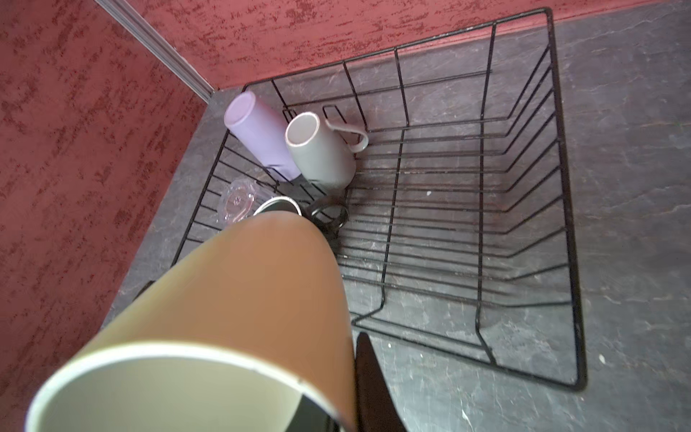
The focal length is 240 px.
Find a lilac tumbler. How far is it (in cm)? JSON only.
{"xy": [255, 123], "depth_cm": 34.5}
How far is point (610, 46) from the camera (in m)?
0.33
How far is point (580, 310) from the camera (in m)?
0.16
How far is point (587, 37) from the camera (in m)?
0.35
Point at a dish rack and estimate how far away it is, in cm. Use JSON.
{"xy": [454, 246], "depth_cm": 31.6}
